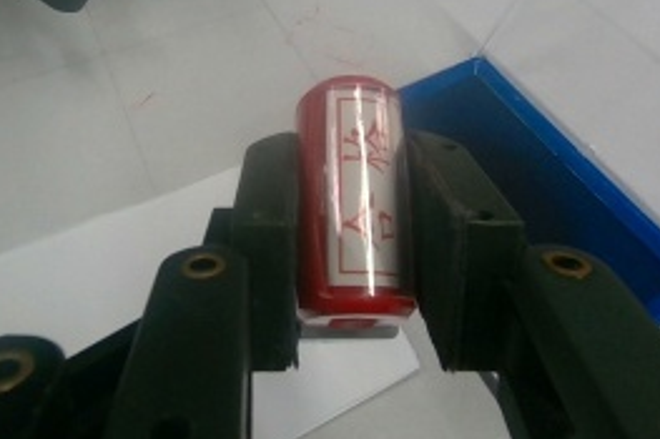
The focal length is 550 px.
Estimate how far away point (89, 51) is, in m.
0.284
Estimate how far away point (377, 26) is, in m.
0.297
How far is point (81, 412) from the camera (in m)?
0.063
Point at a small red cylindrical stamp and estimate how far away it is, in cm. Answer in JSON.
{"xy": [352, 292], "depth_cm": 8.5}
